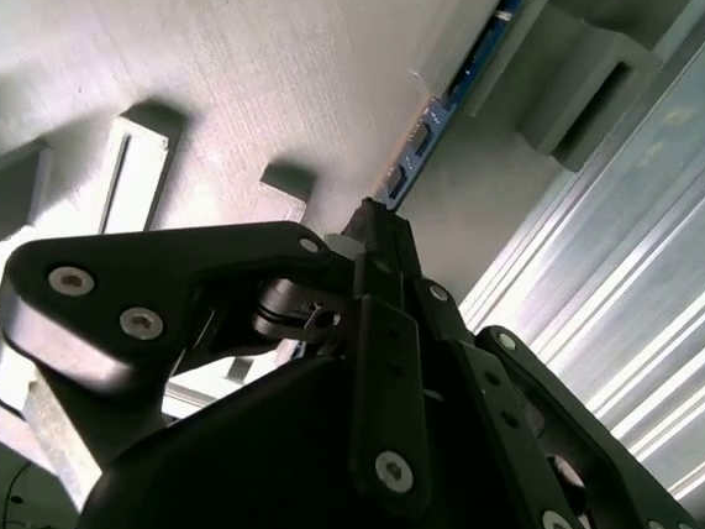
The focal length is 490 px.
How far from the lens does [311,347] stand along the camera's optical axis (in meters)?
0.112

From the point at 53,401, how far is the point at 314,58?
0.119 metres

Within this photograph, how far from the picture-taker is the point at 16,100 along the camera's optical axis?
0.511 feet

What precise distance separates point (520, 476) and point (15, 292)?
0.257ft

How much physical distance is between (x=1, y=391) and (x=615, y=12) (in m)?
0.175

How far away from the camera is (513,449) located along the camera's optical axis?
0.078 metres

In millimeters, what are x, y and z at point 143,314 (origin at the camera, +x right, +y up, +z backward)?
(-32, -8, -75)

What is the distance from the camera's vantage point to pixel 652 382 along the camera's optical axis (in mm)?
222

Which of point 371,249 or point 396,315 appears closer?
point 396,315

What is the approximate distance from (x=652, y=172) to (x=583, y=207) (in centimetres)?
2.5

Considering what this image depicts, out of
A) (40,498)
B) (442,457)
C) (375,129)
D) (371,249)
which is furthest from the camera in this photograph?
(40,498)

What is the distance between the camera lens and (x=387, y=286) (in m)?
0.115

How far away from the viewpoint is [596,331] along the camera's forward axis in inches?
8.18

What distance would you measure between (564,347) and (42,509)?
5.984 feet

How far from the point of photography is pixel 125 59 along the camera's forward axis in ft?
0.488

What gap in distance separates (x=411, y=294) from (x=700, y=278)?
14.0 cm

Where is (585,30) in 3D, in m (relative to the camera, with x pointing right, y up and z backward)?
(0.065, 0.065, -0.136)

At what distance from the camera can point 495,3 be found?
120 millimetres

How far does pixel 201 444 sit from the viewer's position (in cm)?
6.4

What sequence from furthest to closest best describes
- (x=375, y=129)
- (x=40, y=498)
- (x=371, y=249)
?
(x=40, y=498), (x=375, y=129), (x=371, y=249)

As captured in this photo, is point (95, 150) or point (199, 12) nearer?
point (199, 12)

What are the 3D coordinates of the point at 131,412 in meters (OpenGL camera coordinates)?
(-0.033, -0.022, -0.071)

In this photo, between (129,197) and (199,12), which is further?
(129,197)
